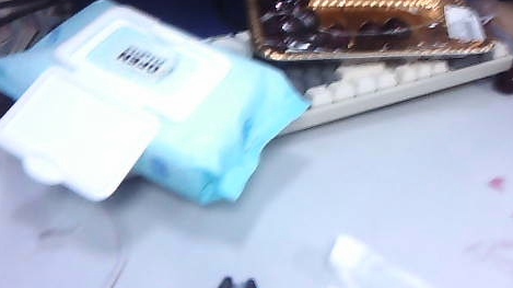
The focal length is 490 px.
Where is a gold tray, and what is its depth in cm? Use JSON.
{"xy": [347, 3], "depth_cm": 54.9}
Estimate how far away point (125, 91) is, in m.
0.354
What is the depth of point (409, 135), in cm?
45.9
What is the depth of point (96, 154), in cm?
32.6
